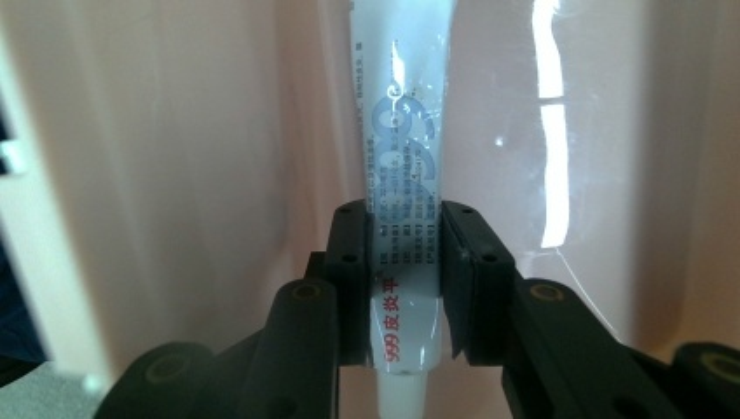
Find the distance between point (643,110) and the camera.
About 0.150 meters
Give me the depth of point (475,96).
About 0.161 meters
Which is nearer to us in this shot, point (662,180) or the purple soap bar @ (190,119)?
No purple soap bar visible
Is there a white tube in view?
Yes
